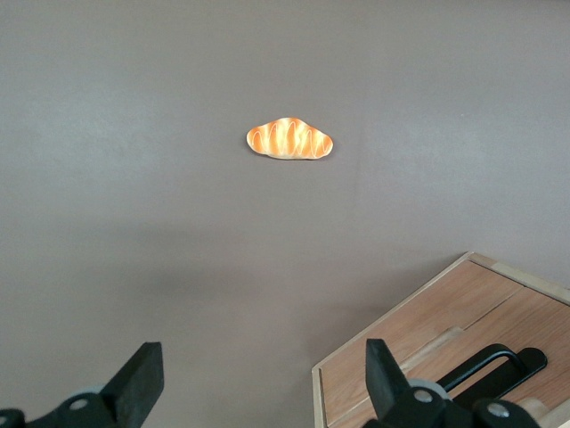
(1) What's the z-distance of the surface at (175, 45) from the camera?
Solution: Around 20.6 in.
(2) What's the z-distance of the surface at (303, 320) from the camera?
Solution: Around 22.5 in.
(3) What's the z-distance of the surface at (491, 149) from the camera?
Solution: Around 20.8 in.
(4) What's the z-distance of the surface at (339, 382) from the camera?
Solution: Around 18.9 in.
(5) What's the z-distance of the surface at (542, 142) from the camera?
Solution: Around 20.7 in.
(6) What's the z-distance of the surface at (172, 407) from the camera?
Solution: Around 23.6 in.
